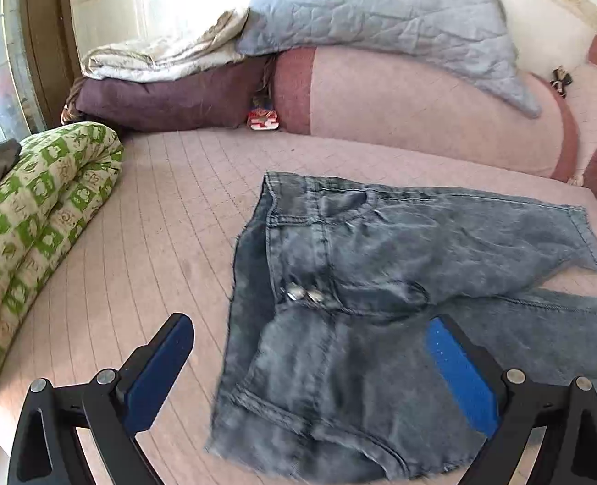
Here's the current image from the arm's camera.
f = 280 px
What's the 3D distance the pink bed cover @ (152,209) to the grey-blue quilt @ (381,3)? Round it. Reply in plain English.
A straight line from the pink bed cover @ (152,209) to the grey-blue quilt @ (381,3) would be 55 cm long.

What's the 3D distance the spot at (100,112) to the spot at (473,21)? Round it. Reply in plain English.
A straight line from the spot at (100,112) to the spot at (473,21) would be 81 cm long.

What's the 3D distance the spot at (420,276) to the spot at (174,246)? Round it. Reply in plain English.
A straight line from the spot at (420,276) to the spot at (174,246) would be 28 cm long.

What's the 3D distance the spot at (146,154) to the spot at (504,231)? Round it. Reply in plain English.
A straight line from the spot at (146,154) to the spot at (504,231) would be 64 cm long.

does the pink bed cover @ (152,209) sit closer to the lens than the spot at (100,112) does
yes

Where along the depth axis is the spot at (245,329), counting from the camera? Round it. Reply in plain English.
Along the camera's viewing axis, the spot at (245,329) is 25 cm out.

